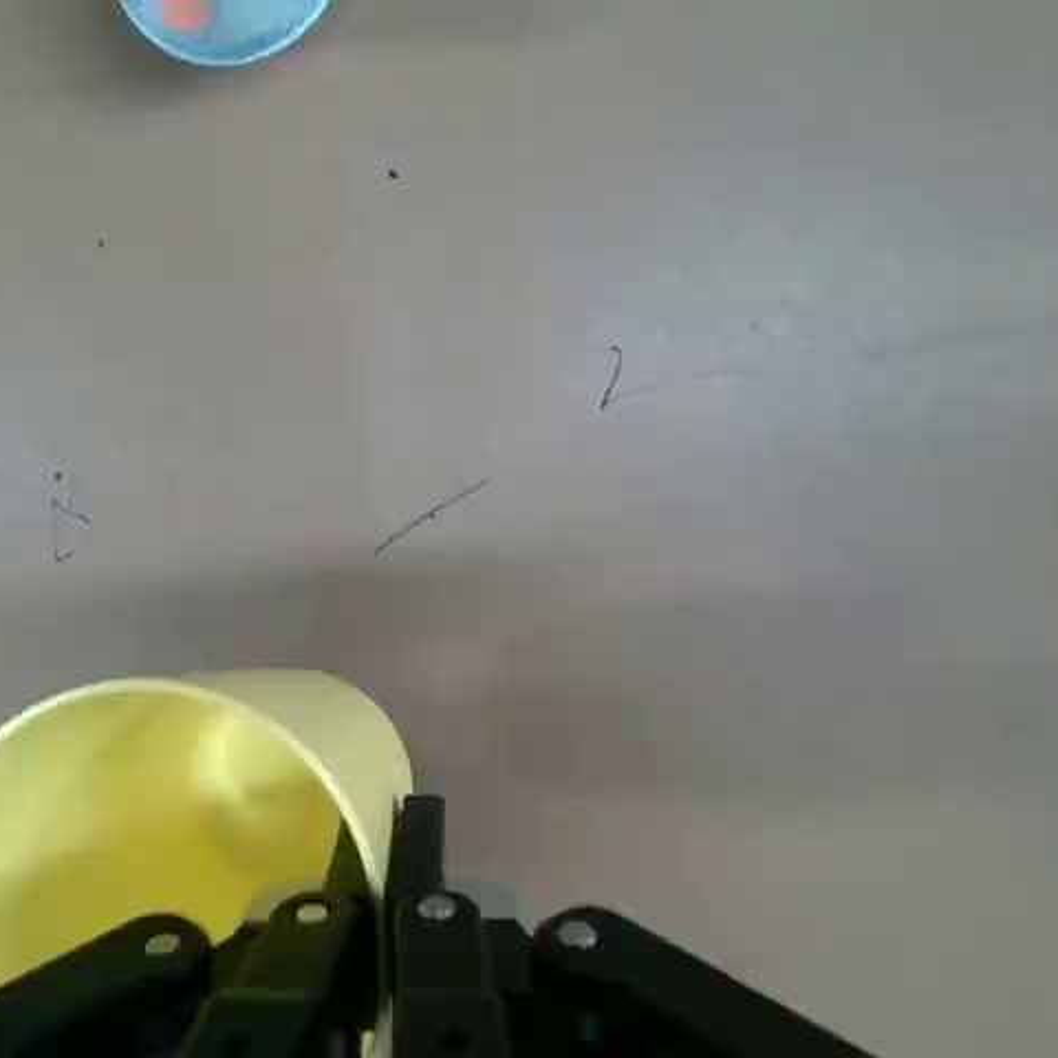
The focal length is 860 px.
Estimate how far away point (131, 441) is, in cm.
29.4
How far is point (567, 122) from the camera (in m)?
0.268
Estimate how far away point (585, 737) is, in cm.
28.3
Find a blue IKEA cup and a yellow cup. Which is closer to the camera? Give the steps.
Blue IKEA cup: at (197, 31), depth ≈ 27.1 cm
Yellow cup: at (197, 794), depth ≈ 20.2 cm
Compare the depths: 20.2 < 27.1
Closer: yellow cup
